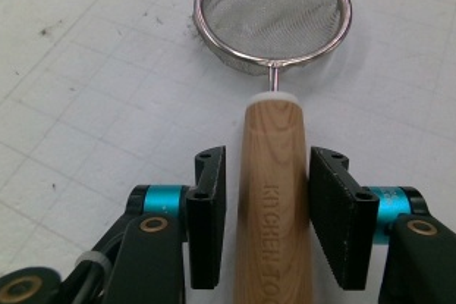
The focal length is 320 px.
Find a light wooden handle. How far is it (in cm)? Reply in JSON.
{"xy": [273, 297], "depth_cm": 7.7}
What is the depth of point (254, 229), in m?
0.083
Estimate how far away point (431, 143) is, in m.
0.128
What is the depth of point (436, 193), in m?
0.119
